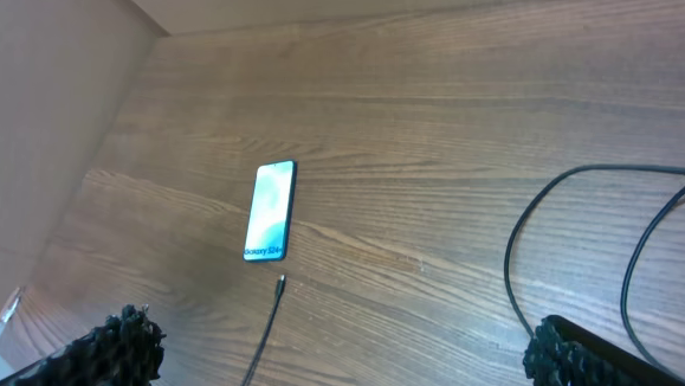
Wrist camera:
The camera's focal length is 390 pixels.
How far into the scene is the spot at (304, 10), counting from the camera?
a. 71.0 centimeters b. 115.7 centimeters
a
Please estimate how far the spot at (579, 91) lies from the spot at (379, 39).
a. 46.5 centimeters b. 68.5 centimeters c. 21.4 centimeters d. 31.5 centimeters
d
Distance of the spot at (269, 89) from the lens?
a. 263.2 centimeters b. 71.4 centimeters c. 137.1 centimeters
b
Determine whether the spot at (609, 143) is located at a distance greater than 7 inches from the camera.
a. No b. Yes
b
